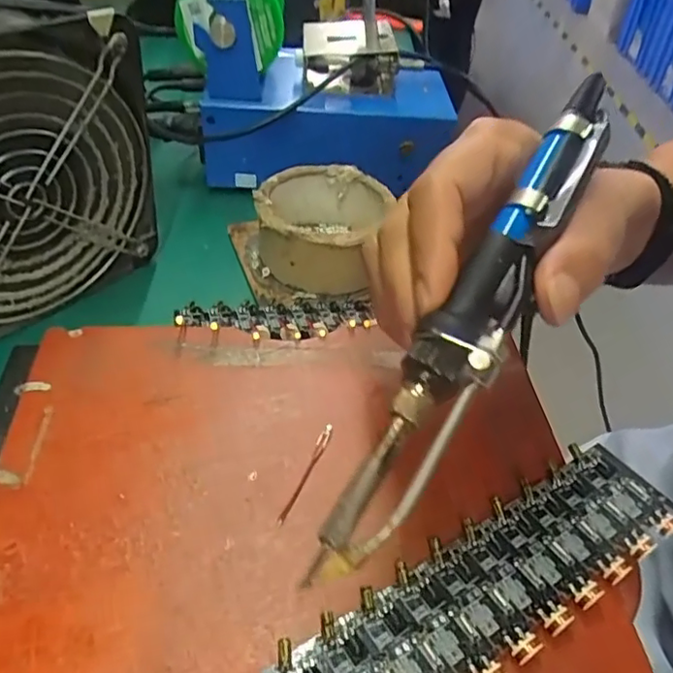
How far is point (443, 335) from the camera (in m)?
0.182
